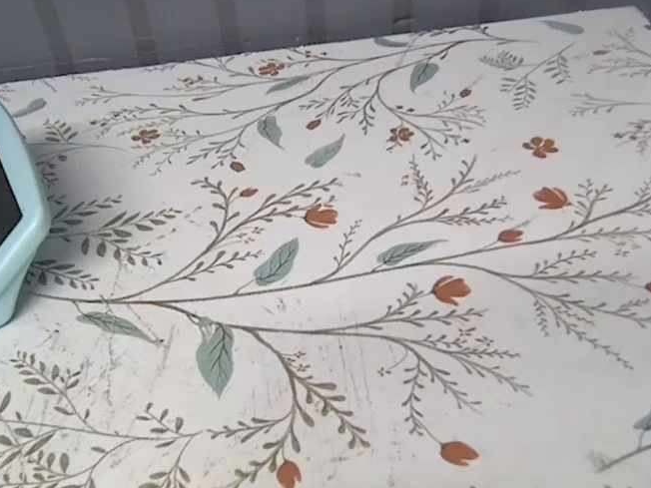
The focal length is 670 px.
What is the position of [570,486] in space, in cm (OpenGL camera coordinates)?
(7.8, -7.3, -21.1)

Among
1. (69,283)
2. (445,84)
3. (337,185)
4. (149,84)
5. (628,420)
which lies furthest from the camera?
(149,84)

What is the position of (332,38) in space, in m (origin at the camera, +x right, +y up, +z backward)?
(0.004, 0.122, -0.457)

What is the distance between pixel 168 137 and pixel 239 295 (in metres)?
0.133

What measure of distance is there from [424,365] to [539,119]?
0.570ft

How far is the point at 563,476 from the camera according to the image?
214 millimetres

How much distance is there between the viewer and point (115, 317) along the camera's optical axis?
0.281 metres

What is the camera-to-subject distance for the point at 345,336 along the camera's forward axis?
0.265 meters

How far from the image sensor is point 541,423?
9.01 inches

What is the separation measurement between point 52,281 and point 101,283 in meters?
0.023

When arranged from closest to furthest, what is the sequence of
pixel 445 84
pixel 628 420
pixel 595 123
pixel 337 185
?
pixel 628 420 → pixel 337 185 → pixel 595 123 → pixel 445 84

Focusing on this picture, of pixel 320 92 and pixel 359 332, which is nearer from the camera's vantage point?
pixel 359 332

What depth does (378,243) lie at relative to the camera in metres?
0.305

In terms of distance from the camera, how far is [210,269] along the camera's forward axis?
299 millimetres

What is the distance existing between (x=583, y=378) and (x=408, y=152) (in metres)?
0.153

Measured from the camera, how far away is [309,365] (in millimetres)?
255

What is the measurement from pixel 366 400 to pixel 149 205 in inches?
6.20

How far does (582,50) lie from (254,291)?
0.261 m

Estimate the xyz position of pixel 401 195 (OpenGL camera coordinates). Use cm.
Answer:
(3.6, 2.0, -33.0)

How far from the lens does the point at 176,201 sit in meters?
0.339

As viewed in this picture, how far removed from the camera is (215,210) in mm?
332

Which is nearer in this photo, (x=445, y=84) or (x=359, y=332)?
(x=359, y=332)
